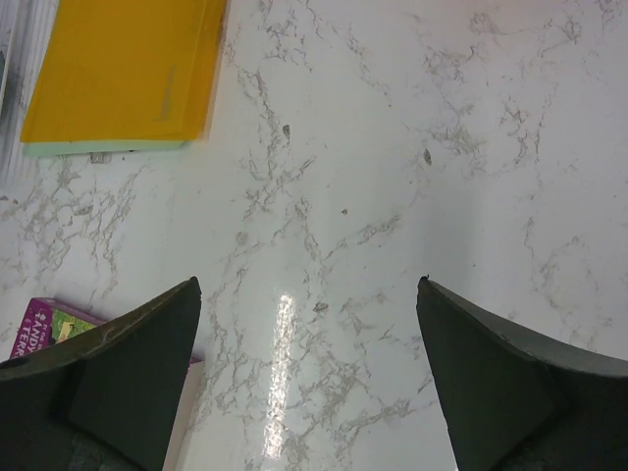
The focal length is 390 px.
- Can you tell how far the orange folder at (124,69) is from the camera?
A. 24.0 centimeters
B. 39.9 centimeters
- B
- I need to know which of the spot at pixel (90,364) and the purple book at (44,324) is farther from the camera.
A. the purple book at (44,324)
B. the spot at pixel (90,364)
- A
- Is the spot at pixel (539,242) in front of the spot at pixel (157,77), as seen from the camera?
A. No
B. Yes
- B
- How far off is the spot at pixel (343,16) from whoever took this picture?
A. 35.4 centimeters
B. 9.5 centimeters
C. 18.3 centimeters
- A
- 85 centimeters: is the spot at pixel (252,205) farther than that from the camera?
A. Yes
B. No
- B
